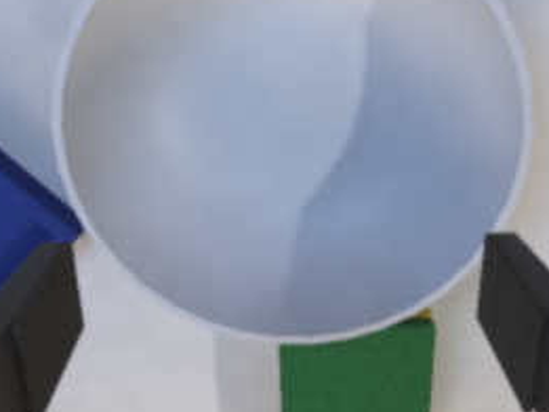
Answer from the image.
the spot at pixel (373, 352) camera depth: 10 inches
the spot at pixel (22, 242) / the spot at pixel (308, 32) distance: 6 inches
the spot at pixel (373, 352) / the spot at pixel (150, 70) distance: 5 inches
the bowl at (293, 114) to the spot at pixel (526, 192) dist: 4 inches
